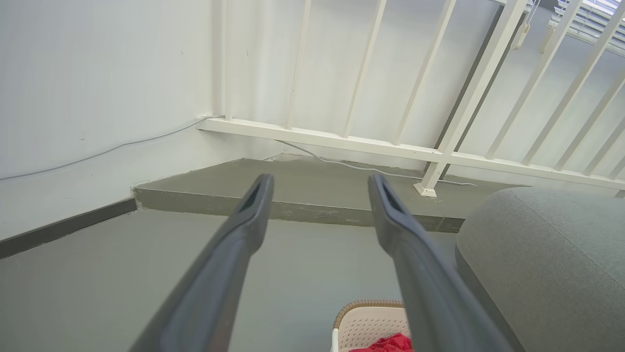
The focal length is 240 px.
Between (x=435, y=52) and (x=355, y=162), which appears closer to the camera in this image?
(x=435, y=52)

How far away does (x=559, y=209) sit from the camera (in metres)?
0.487

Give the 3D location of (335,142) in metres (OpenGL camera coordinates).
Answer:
(0.083, 0.086, -0.799)

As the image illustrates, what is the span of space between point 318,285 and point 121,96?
2.160 feet

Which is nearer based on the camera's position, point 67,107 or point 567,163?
point 67,107

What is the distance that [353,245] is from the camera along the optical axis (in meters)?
0.739

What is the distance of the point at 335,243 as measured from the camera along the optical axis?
736 millimetres

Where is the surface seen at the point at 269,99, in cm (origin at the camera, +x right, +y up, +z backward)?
(-15.5, 25.9, -89.2)

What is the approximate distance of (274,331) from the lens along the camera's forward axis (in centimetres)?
49.5

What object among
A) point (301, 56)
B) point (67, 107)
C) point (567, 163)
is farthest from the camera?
point (567, 163)

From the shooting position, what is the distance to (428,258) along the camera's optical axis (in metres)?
0.067

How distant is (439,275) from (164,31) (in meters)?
0.709

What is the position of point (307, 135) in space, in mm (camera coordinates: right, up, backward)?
(-10, 108, -781)

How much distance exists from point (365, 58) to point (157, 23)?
527mm

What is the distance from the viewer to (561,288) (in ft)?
1.326

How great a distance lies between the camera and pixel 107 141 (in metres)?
0.566

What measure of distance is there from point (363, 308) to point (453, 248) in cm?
53.6

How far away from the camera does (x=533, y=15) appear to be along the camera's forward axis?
79.0 centimetres

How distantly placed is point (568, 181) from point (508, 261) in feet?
2.673

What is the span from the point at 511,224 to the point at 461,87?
2.282 feet

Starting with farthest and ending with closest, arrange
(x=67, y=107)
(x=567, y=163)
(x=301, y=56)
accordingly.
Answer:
(x=567, y=163), (x=301, y=56), (x=67, y=107)

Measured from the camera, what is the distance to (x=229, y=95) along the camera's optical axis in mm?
715

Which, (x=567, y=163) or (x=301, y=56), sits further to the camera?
(x=567, y=163)
